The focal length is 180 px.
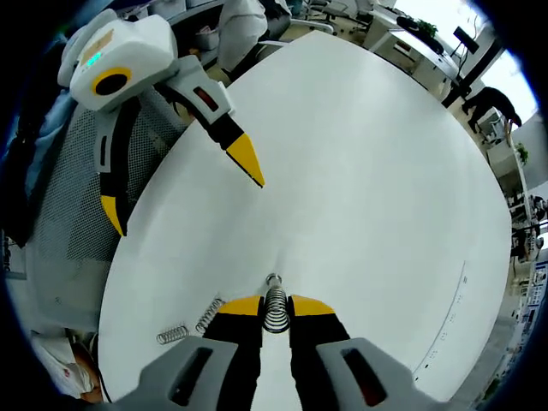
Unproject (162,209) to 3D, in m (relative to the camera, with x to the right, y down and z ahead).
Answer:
(-0.150, -0.004, 0.202)

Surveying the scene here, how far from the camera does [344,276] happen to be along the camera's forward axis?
0.198 m

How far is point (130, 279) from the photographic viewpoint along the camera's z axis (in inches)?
7.03

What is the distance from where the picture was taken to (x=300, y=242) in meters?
0.204

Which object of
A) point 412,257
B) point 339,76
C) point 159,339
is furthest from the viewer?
point 339,76

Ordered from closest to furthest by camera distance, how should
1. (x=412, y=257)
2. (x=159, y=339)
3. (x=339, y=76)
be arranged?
1. (x=159, y=339)
2. (x=412, y=257)
3. (x=339, y=76)

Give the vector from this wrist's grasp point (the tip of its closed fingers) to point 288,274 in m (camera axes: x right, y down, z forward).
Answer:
(0.009, 0.009, 0.070)

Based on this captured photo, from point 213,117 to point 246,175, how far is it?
10.3 cm

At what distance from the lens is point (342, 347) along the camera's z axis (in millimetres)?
51

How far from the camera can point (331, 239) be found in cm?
20.6

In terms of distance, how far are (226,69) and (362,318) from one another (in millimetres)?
1088

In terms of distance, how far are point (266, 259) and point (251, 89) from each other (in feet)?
0.860

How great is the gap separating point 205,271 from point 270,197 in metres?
0.116

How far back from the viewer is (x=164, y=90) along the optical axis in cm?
10.0

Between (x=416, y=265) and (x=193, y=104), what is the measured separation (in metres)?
0.331

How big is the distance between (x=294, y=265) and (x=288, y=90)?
0.268 metres

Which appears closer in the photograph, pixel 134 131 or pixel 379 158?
pixel 134 131

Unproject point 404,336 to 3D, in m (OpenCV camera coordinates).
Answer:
(0.202, 0.196, 0.180)

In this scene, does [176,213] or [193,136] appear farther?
[193,136]

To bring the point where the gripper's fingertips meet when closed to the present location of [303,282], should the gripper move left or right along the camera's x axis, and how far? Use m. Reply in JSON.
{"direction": "right", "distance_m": 0.026}

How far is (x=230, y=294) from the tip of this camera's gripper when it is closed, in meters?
0.091

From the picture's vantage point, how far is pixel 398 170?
23.2 centimetres

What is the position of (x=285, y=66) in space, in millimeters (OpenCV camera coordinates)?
(16, -283, 266)

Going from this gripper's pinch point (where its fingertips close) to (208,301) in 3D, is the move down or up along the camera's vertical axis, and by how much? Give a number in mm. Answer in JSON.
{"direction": "down", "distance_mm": 44}

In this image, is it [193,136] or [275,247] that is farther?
[193,136]

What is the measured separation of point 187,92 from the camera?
0.103 m

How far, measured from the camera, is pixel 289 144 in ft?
0.748
